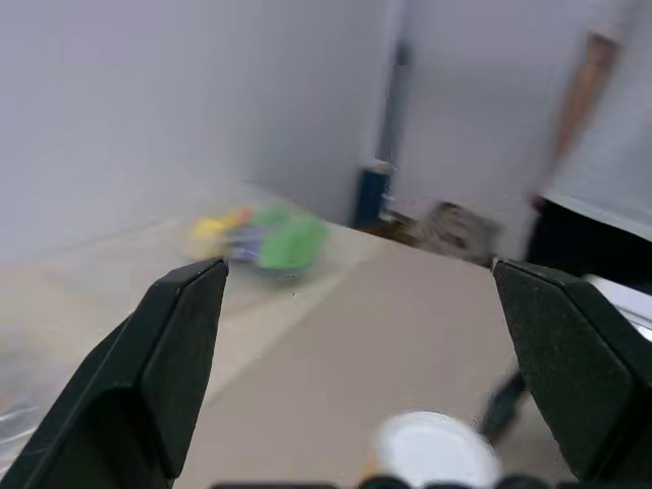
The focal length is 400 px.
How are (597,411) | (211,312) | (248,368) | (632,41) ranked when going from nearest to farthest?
(597,411) → (211,312) → (248,368) → (632,41)

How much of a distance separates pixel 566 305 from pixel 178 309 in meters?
0.071

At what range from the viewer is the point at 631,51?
834 mm

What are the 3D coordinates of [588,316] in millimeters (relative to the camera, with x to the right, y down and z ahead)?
(45, 13, 70)

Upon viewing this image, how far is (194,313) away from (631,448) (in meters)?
0.077

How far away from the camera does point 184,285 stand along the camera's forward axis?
0.255 ft

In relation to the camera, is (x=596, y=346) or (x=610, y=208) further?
(x=610, y=208)

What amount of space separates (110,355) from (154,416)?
12mm

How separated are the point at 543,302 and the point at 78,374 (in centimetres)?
8.5

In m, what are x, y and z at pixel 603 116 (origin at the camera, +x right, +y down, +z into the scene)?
(0.594, -0.275, 0.866)

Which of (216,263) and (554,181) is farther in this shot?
(554,181)

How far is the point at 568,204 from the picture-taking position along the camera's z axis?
0.911 metres

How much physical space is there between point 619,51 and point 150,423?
110.8 centimetres

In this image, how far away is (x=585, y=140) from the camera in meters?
0.884

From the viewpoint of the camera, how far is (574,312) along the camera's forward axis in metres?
0.072

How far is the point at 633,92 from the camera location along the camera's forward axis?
0.839m

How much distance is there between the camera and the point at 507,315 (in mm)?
97

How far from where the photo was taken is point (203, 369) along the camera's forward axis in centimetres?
8.4

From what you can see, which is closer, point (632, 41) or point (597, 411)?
point (597, 411)

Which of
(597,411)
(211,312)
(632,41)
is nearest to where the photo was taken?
(597,411)

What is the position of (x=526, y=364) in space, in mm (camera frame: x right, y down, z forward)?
(43, 26, 88)

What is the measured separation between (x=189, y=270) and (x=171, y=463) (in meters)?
0.038

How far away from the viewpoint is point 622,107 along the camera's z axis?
0.849 meters
